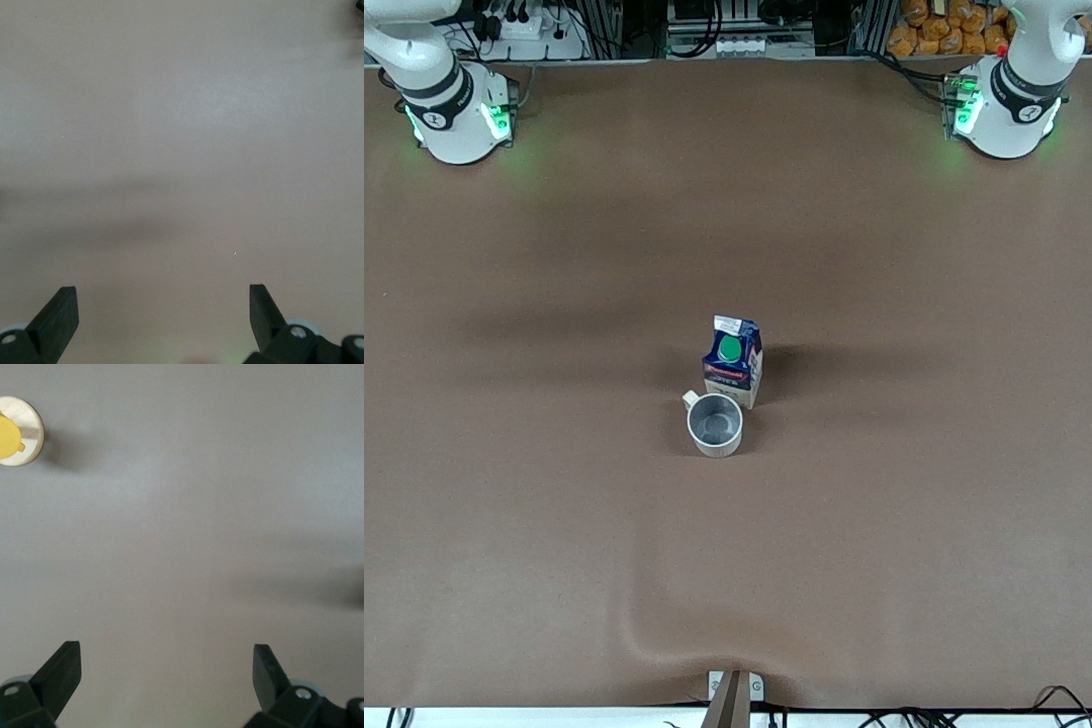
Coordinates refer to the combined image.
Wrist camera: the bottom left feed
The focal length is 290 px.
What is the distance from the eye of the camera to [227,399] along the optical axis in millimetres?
555

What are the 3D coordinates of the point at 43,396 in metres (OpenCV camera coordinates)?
(-0.273, -0.296, 0.582)

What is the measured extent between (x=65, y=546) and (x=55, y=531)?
0.122ft

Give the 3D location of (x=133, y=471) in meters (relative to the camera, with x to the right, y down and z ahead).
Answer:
(-0.097, -0.148, 0.586)

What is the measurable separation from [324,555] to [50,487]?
570 millimetres

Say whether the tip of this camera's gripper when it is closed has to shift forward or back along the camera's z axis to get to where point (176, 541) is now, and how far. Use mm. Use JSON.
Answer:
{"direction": "forward", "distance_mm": 433}

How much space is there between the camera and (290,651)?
1.985ft

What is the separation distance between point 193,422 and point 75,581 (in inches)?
15.83

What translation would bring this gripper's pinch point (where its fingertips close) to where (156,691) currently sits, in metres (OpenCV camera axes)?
(-0.048, 0.257, 0.477)

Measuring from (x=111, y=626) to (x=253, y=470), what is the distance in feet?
1.433

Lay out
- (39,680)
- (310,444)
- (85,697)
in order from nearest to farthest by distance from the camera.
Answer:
(39,680) → (310,444) → (85,697)

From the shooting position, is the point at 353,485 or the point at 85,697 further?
the point at 85,697

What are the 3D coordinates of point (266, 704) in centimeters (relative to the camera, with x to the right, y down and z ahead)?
(3.6, 6.8, 12.4)

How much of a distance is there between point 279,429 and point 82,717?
747 millimetres

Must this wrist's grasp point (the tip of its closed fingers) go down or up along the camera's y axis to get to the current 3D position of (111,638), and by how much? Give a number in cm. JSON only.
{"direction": "down", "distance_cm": 13.5}

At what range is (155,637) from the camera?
625 mm

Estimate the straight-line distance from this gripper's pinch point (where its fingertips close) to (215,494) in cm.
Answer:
45.3

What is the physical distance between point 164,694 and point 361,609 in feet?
1.481

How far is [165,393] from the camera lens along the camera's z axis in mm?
563

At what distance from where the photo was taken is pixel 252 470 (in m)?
0.568

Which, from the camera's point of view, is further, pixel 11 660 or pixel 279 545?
pixel 11 660

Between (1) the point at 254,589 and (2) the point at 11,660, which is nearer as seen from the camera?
(1) the point at 254,589

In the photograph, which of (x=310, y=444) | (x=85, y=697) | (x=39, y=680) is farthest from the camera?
(x=85, y=697)

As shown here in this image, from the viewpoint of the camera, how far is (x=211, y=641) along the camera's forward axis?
0.616m

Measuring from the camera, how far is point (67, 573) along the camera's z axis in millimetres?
624

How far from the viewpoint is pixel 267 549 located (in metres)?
0.583

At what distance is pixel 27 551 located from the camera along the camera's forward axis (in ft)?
2.048
